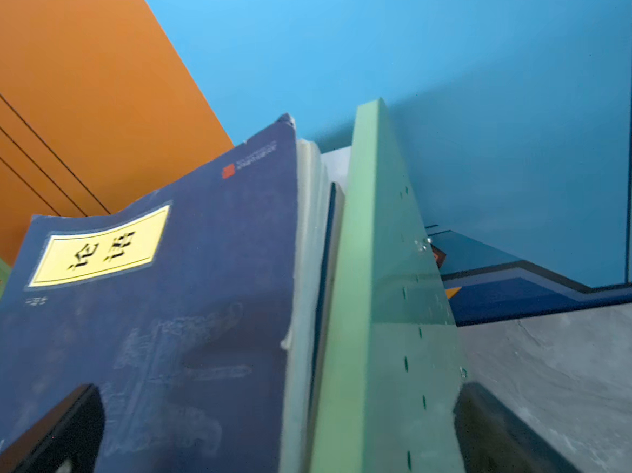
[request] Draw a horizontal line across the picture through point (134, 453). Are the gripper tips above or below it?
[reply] Above.
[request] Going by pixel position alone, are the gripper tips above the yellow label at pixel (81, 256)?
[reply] No.
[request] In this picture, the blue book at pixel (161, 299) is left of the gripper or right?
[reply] Left.
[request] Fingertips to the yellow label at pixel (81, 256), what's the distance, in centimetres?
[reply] 14.6 cm.
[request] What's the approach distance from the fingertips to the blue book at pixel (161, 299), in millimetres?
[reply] 47 mm.
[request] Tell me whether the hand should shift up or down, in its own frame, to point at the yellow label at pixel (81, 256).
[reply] Down.
